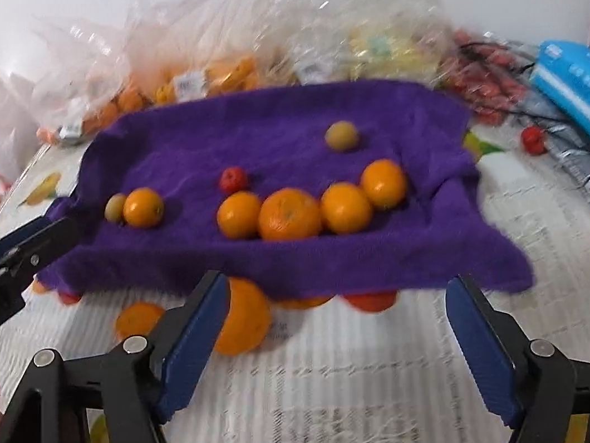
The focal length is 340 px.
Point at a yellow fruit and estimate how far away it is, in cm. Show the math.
Position in the image: (347, 211)
Edges: (322, 211), (371, 204)
Apparent span = √((371 − 322)² + (211 − 204)²) = 49 px
Actual span ≈ 3.3 cm
Depth = focal length × actual span ÷ apparent span = 340 × 3.3 ÷ 49 = 22.9 cm
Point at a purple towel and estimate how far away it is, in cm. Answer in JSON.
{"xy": [174, 151], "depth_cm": 33.5}
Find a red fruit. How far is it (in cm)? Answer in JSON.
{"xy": [233, 181], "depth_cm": 26.1}
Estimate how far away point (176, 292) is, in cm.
20.9
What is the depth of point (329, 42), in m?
0.33
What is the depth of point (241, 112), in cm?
34.4
